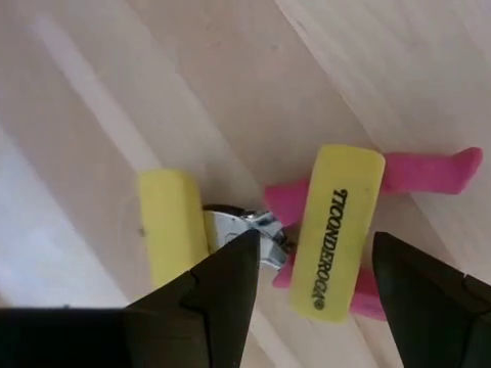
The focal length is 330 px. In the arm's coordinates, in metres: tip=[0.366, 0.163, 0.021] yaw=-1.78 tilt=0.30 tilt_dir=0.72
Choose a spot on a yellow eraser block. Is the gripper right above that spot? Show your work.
Yellow eraser block: at (335, 230)
Spot straight below the gripper: (316, 242)
Error right in the picture ≈ 0.006 m
Error up in the picture ≈ 0.005 m
Picture right, in the arm's axes = (cos(yaw), sin(yaw)) = (cos(-1.78), sin(-1.78)) = (-0.208, -0.978)
Picture up, in the arm's axes = (-sin(yaw), cos(yaw)) = (0.978, -0.208)
Move = error right × picture right + error up × picture up = 0.006 × (-0.208, -0.978) + 0.005 × (0.978, -0.208) = (0.004, -0.007) m
New position = tip + move = (0.366, 0.163) + (0.004, -0.007) = (0.370, 0.156) m
Distance to move = √(0.004² + (-0.007)²) = 0.008 m
Lined up (within 0.02 m)? 0.008 < 0.02, so yes
